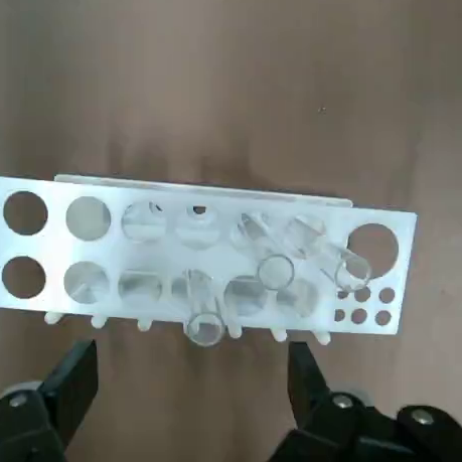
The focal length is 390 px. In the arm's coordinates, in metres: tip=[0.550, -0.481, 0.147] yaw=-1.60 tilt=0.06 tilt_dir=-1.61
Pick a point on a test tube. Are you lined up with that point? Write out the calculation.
Test tube: pixel (344, 266)
Spot straight below the gripper: (195, 309)
Gap right in the image ≈ 0.069 m
Gap up in the image ≈ 0.028 m
Image right, in the arm's axes = (cos(yaw), sin(yaw)) = (cos(-1.60), sin(-1.60)) = (-0.029, -1.000)
Image up, in the arm's axes = (-sin(yaw), cos(yaw)) = (1.000, -0.029)
Move = gap right × image right + gap up × image up = 0.069 × (-0.029, -1.000) + 0.028 × (1.000, -0.029) = (0.026, -0.070) m
New position = tip + move = (0.550, -0.481) + (0.026, -0.070) = (0.576, -0.551) m
Length of the move = √(0.026² + (-0.070)²) = 0.075 m
Lined up (within 0.02 m)? 0.075 ≥ 0.02, so no
